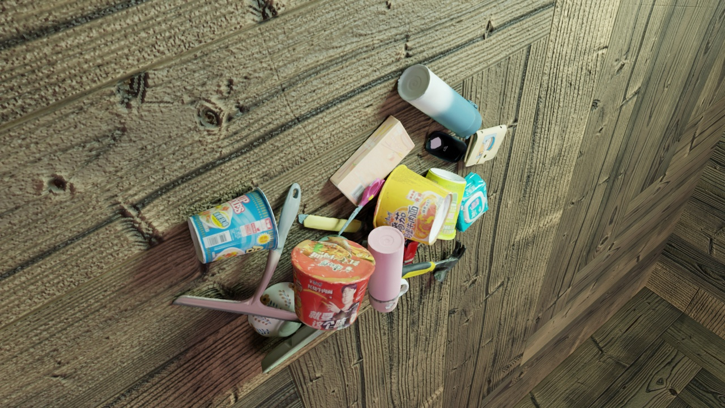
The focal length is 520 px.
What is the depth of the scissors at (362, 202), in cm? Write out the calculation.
Opposite edges: (384, 179), (337, 234)
True span across the line of sight: about 13.0 cm
Span in the image = sqrt((384 - 337)^2 + (234 - 179)^2) = 72 px
Distance = focal length * true span / span in the image = 520 * 13.0 / 72 = 93.9 cm
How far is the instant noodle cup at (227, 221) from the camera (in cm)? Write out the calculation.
Opposite edges: (192, 238), (273, 215)
True span across the line of sight: about 12.4 cm
Span in the image = sqrt((273 - 192)^2 + (238 - 215)^2) = 84 px
Distance = focal length * true span / span in the image = 520 * 12.4 / 84 = 76.8 cm
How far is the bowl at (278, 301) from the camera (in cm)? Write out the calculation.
Opposite edges: (280, 282), (280, 337)
True span across the line of sight: about 10.3 cm
Span in the image = 337 - 282 = 55 px
Distance = focal length * true span / span in the image = 520 * 10.3 / 55 = 97.4 cm
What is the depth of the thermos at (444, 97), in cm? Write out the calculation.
Opposite edges: (401, 74), (476, 131)
True span across the line of sight: about 17.0 cm
Span in the image = sqrt((476 - 401)^2 + (131 - 74)^2) = 94 px
Distance = focal length * true span / span in the image = 520 * 17.0 / 94 = 94.0 cm
